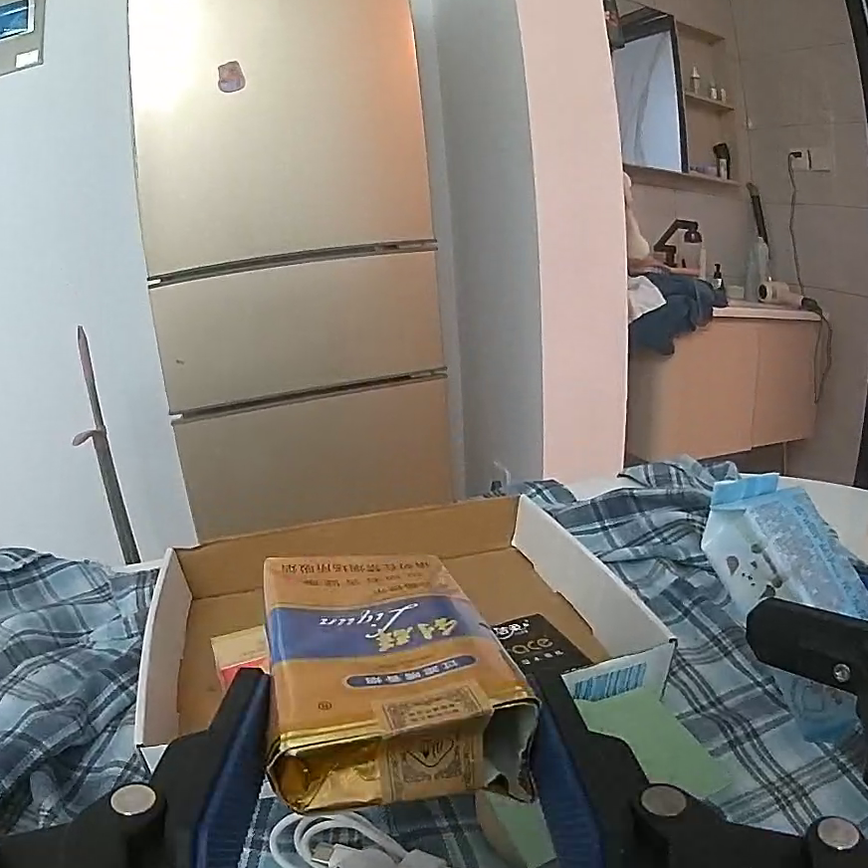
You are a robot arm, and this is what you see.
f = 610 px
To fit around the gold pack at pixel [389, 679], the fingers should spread 5 cm.
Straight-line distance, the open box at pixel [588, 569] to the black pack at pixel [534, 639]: 6 cm.
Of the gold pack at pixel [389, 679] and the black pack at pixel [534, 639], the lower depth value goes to the gold pack.
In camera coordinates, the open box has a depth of 34 cm.
